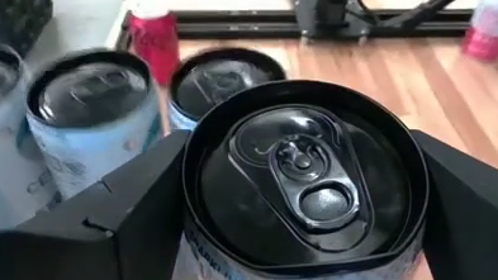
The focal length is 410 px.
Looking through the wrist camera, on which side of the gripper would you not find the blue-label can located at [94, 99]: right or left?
right
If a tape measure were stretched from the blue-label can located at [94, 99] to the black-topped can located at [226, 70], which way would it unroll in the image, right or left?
right
